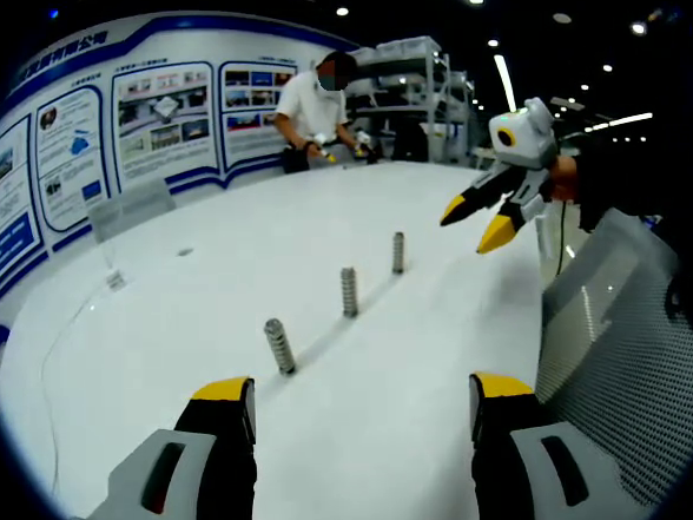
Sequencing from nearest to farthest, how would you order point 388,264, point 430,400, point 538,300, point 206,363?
point 430,400
point 206,363
point 538,300
point 388,264

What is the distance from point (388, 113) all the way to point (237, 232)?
92.52 inches

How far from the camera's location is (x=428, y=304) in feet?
0.914

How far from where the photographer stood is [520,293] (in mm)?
278

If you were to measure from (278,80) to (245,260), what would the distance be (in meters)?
2.634

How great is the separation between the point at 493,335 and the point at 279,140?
2.777m

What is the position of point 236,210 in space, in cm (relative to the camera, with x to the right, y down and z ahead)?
(-33.8, -15.2, 70.4)

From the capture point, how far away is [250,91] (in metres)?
1.936

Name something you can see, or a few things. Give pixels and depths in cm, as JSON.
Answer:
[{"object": "person", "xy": [312, 107], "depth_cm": 131.1}]

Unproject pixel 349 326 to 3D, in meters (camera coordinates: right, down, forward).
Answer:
(0.003, 0.069, 0.256)

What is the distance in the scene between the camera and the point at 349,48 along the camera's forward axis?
261.3 centimetres

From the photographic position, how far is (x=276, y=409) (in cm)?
16.9

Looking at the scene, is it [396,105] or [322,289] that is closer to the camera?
[322,289]

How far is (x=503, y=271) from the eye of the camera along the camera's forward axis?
32.8cm

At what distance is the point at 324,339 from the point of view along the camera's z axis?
0.794 feet

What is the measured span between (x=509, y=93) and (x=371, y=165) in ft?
14.216

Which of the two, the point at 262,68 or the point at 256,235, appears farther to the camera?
the point at 262,68

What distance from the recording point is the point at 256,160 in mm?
2329
